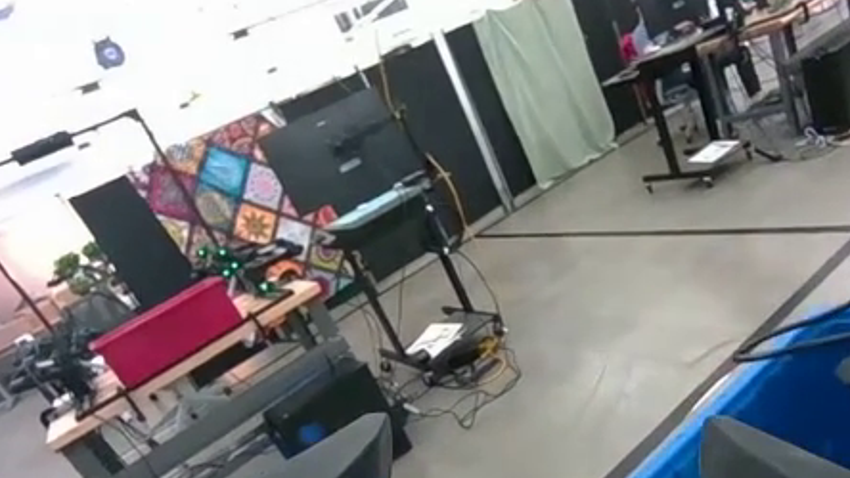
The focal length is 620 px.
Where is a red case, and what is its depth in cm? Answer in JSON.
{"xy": [165, 335], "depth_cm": 252.2}
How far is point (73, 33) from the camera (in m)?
3.853
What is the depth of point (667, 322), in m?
2.863
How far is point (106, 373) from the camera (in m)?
2.765
